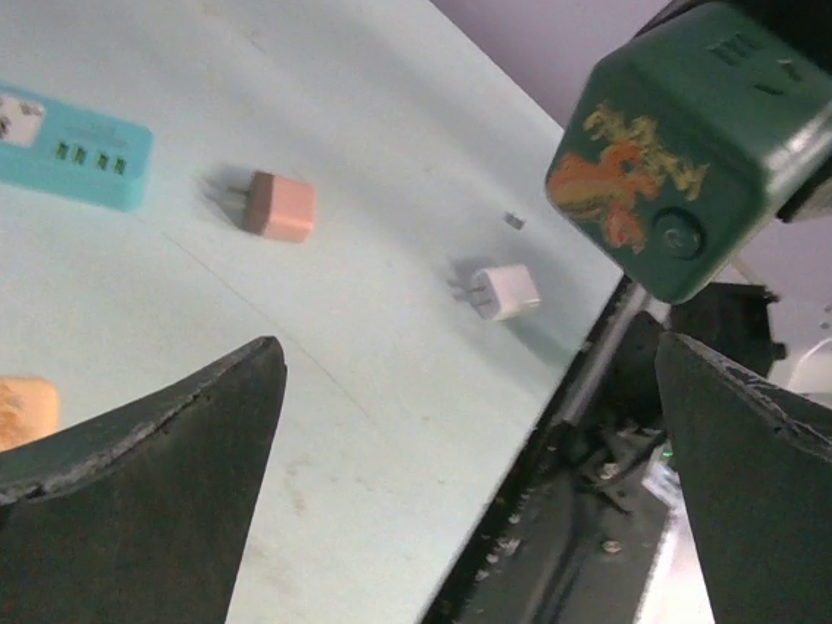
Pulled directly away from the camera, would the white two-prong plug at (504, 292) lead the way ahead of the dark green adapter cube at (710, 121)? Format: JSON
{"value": "yes"}
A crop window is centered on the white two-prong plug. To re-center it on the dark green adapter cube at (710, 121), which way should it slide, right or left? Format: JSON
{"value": "right"}
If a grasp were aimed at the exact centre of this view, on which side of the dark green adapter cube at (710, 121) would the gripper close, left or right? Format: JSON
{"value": "left"}
